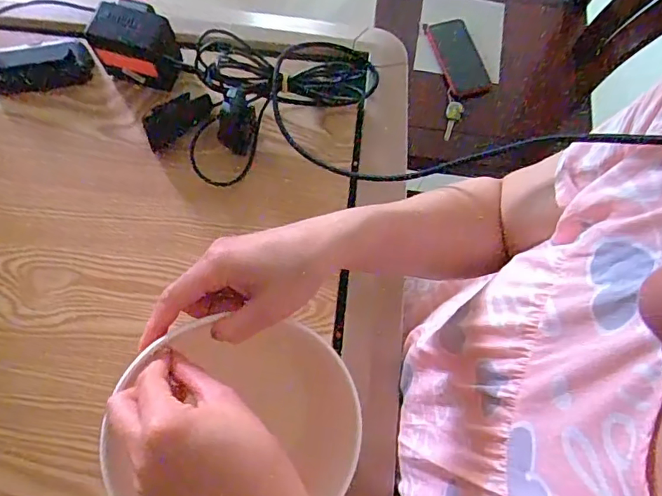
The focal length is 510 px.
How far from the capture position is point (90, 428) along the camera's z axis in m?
0.453

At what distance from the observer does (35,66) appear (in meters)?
0.548

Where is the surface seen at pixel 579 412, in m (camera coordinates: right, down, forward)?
(0.141, 0.093, 0.291)

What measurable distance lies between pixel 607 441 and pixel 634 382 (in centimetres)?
3.5

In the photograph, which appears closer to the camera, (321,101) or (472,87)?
(321,101)

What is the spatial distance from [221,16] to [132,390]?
1.567 metres

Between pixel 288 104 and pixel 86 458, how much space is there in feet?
1.303

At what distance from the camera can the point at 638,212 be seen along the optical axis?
0.933 feet

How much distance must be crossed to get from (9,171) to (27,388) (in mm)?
233

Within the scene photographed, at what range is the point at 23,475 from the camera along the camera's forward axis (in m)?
0.440

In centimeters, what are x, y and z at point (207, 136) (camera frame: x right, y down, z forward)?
(-13.1, -11.7, 53.2)

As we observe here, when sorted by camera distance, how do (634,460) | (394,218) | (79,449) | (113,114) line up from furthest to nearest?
(113,114) > (79,449) > (394,218) > (634,460)

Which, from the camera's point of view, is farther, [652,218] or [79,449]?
[79,449]

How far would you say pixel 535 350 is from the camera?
329mm

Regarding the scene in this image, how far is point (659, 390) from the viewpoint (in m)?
0.252

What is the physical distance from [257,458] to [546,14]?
1.028 m

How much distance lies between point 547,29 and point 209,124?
77.0cm

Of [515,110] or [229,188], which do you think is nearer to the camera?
[229,188]

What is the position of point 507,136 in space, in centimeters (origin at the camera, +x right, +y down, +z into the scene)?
(33.2, -21.1, 96.9)

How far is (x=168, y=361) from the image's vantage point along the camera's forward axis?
1.038ft

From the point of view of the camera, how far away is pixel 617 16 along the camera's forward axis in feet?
2.822

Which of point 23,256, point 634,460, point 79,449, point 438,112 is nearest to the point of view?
point 634,460

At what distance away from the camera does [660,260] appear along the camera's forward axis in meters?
0.269
